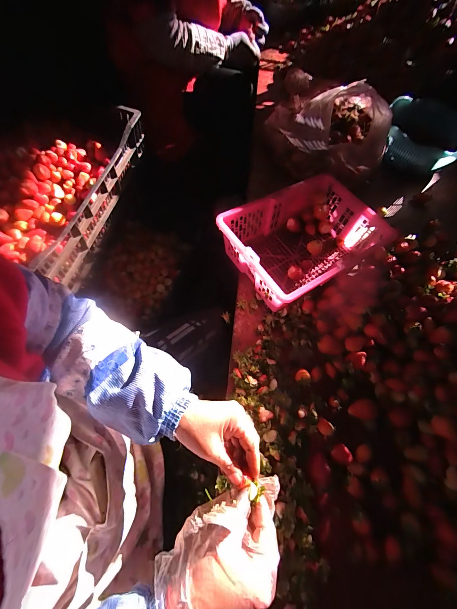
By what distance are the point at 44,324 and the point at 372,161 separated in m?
0.727

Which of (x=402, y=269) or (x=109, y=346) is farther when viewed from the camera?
(x=402, y=269)

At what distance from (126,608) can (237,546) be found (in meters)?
0.104

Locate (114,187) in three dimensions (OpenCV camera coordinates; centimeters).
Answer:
(-29.7, -30.3, 68.7)

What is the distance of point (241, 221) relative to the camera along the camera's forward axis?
51.1 centimetres

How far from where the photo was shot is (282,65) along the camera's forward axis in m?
1.042

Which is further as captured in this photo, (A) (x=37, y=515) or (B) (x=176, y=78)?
(B) (x=176, y=78)

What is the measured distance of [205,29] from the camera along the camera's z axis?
0.737 m

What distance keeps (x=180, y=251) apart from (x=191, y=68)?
503mm

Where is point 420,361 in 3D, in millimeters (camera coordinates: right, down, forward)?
(307, 92, 424)

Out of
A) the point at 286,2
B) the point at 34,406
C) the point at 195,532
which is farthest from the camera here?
the point at 286,2

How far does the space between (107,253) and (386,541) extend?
0.874 metres

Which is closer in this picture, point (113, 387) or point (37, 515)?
point (37, 515)

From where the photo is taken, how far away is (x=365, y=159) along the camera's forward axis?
2.021 feet

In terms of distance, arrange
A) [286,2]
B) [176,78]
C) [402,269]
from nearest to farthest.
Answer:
[402,269], [176,78], [286,2]

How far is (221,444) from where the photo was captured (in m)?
0.285

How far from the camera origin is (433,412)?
1.289ft

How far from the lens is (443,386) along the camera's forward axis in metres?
0.397

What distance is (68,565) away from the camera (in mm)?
270

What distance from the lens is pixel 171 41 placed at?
0.681 metres

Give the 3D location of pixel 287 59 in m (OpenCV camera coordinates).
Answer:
(0.227, -0.952, 1.031)

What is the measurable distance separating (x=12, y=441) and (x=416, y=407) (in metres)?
0.503

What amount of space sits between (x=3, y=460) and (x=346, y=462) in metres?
0.400
